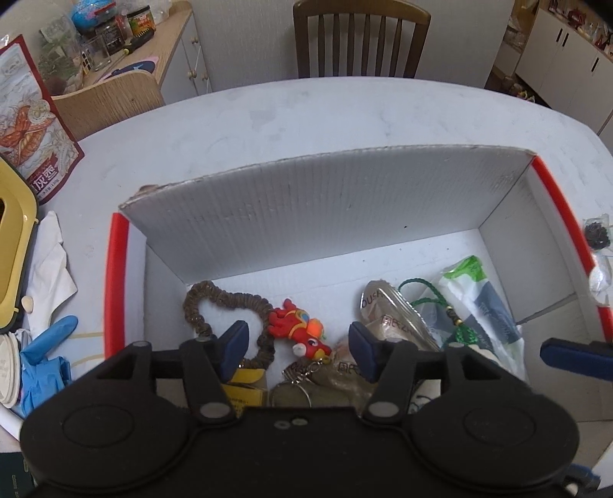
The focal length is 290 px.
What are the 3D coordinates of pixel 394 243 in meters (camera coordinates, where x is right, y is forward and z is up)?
(0.078, 0.230, 0.015)

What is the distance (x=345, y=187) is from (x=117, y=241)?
0.126 meters

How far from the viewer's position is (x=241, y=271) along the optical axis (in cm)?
21.6

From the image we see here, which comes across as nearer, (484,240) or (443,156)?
(443,156)

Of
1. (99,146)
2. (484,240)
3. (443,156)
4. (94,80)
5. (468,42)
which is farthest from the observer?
(468,42)

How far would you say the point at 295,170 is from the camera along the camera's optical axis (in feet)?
0.459

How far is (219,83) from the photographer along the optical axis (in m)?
0.868

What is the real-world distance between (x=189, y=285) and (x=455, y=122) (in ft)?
1.226

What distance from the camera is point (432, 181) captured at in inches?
6.47

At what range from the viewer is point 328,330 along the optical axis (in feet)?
0.671

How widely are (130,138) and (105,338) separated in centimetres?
32.2

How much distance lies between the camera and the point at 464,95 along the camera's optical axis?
34.5 centimetres

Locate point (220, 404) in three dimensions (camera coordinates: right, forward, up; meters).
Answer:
(-0.019, 0.061, -0.034)

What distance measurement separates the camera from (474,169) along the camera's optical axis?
0.515ft

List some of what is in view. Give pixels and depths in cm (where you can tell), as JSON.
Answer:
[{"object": "green braided cord", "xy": [429, 295]}, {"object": "box", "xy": [330, 215], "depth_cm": 17.9}, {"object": "blue rubber glove", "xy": [46, 349]}, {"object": "silver foil packet", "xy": [387, 307], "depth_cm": 17.5}, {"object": "red toy", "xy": [299, 326], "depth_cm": 17.9}, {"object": "green-and-white plastic bag", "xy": [483, 299], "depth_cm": 16.0}]

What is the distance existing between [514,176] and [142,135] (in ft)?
1.352

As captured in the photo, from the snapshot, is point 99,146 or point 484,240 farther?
point 99,146

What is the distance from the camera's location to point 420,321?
16.9cm
